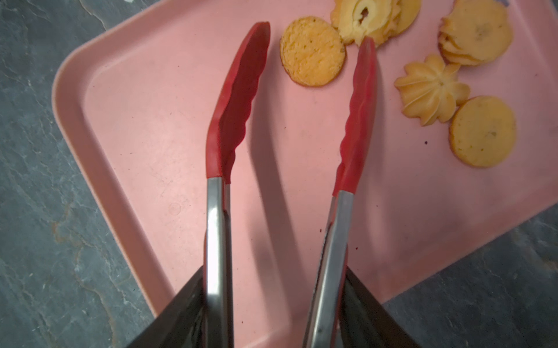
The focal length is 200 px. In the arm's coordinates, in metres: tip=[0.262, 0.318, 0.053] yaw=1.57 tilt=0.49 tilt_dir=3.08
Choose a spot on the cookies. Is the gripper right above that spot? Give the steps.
Cookies: at (313, 51)
Going straight down, the gripper lands at: (273, 250)
Offset right in the image ~ 0.024 m
Offset up in the image ~ 0.122 m
Image right, in the arm's axes = (cos(yaw), sin(yaw)) = (cos(1.57), sin(1.57)) = (0.001, 1.000)
Image up, in the arm's axes = (-sin(yaw), cos(yaw)) = (-1.000, 0.001)
Move = offset right * image right + offset up * image up = 0.024 * (0.001, 1.000) + 0.122 * (-1.000, 0.001) = (-0.122, 0.024) m
Target = tip + move = (0.262, 0.318) + (-0.122, 0.024) = (0.140, 0.342) m
Length of the move = sqrt((-0.122)**2 + 0.024**2) = 0.124 m
Lined up (within 0.02 m)? 0.124 >= 0.02, so no
